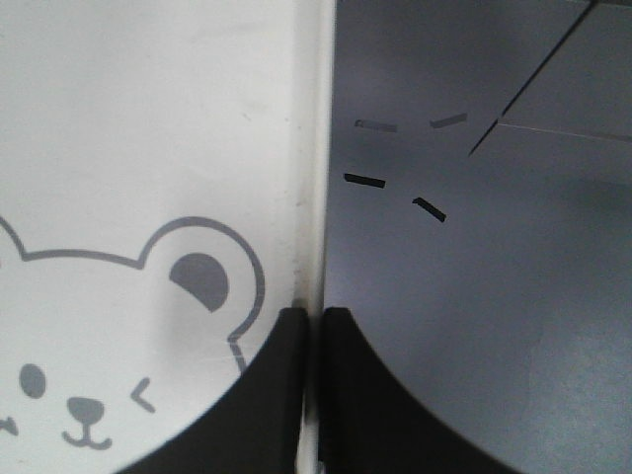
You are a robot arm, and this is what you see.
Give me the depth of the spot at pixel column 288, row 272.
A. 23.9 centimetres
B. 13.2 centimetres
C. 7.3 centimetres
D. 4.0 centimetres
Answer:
B
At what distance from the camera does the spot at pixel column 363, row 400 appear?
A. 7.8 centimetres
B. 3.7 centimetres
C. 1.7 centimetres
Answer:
A
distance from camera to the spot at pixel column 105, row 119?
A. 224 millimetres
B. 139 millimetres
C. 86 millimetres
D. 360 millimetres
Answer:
B
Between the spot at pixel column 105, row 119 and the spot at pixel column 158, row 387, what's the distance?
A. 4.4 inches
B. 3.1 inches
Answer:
B
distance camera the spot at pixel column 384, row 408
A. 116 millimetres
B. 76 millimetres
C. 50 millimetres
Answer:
B
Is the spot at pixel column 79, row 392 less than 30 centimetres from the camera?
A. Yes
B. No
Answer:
A
